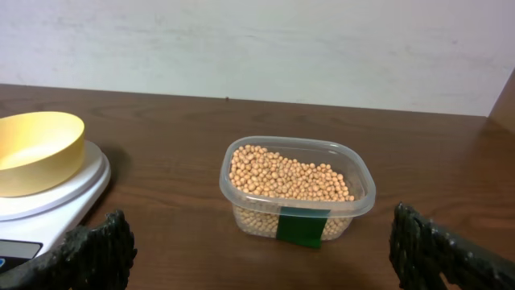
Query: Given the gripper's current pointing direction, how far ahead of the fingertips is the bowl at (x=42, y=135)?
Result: 22.3 centimeters
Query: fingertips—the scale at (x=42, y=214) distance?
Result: 28.0 centimeters
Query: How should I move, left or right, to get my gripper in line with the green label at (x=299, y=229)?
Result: right
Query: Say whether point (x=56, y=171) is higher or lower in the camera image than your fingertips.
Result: higher
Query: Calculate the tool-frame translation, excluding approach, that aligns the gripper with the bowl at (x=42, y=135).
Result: 26.7 centimeters to the left, 5.4 centimeters down
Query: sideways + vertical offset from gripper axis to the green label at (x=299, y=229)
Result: 4.5 centimeters to the right, 11.8 centimeters down
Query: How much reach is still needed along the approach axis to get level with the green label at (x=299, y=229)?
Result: 13.4 centimeters
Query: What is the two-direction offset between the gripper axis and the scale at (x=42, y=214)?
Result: 21.9 centimeters to the left, 10.5 centimeters down
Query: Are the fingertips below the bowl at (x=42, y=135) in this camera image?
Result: yes
